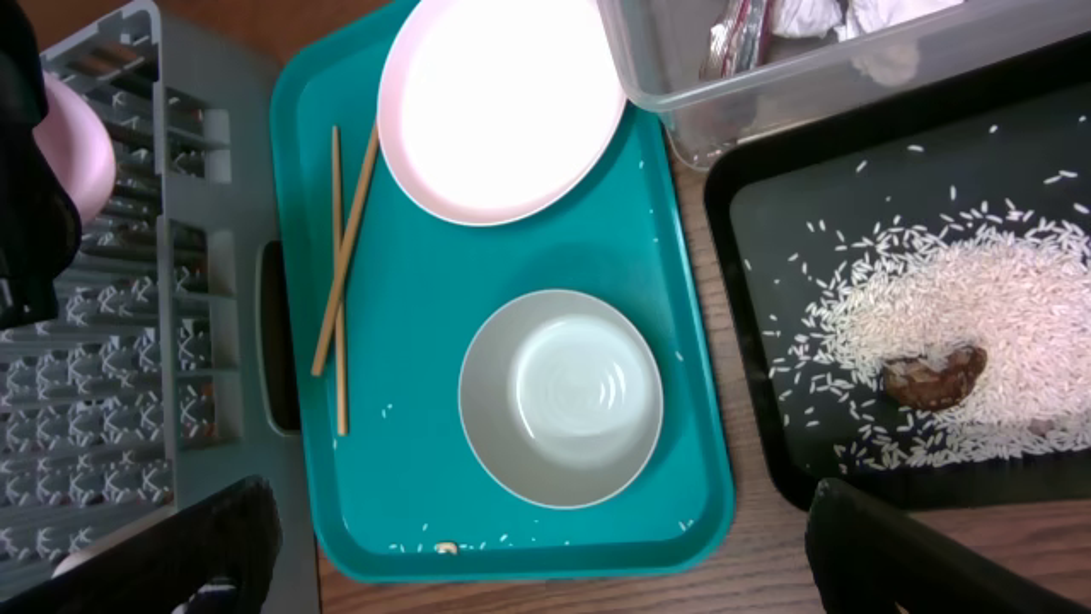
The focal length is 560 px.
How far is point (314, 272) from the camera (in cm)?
43.9
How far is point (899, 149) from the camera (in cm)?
28.5
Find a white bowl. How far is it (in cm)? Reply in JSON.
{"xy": [558, 384], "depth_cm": 34.7}
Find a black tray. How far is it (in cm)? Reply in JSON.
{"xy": [786, 181], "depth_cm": 30.6}
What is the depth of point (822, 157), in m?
0.29
